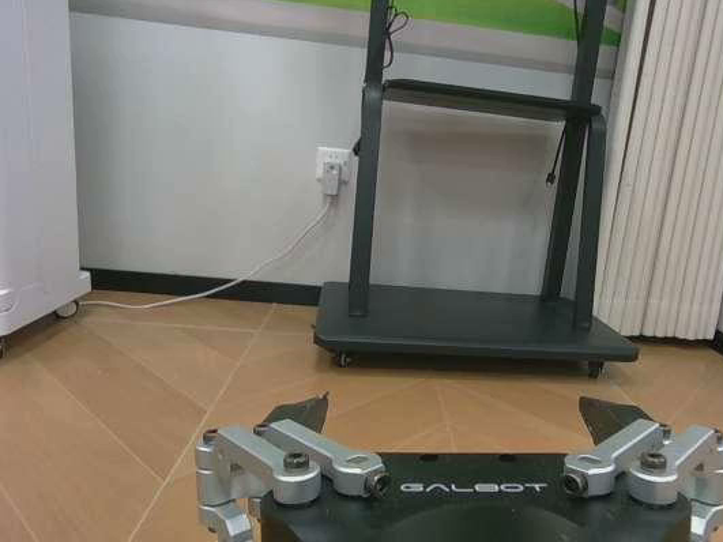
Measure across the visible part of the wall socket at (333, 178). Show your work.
Real size ≈ 12.4 cm
Edges: (333, 149), (333, 195)
Size in pixels = 195 − 149 = 46 px
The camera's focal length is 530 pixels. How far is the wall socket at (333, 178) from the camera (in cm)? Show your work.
Distance = focal length × real size / size in pixels = 530 × 12.4 / 46 = 142.9 cm
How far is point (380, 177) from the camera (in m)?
1.411
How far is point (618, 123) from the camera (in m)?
1.311
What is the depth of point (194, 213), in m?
1.395
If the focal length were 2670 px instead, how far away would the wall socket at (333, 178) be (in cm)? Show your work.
Distance = focal length × real size / size in pixels = 2670 × 12.4 / 46 = 719.7 cm
